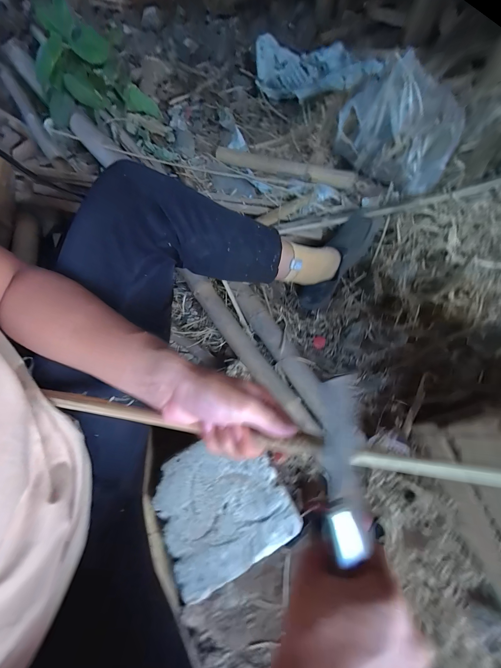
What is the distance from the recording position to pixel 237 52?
1.13 metres

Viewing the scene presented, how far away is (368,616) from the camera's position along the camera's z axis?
163 mm

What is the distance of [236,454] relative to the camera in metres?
0.23

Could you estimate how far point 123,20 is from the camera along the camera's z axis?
1.16 metres

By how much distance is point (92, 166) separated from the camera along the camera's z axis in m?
0.80

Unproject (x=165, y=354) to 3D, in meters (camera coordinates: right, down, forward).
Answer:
(-0.078, 0.019, 0.234)

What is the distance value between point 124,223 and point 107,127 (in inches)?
28.93

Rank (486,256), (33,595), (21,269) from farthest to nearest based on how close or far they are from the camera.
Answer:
(486,256) > (21,269) > (33,595)

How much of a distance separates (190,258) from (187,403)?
28.2cm

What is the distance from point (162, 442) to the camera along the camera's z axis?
0.47 metres

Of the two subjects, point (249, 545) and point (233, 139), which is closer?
point (249, 545)

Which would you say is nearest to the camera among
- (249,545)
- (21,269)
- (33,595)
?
(33,595)

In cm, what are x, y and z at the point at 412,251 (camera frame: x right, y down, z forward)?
(41.4, -21.0, 64.9)

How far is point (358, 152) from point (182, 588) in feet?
3.28

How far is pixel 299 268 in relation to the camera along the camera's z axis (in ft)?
1.78

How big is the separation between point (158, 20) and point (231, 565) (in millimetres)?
2055

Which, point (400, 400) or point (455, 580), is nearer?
point (455, 580)

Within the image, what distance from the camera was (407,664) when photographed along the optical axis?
15.7 centimetres

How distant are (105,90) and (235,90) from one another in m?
0.55

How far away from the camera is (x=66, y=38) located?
74.3 centimetres

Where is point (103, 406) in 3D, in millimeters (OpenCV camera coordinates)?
(-159, 78, 275)

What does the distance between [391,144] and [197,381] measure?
2.629ft

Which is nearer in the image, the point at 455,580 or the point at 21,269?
the point at 21,269
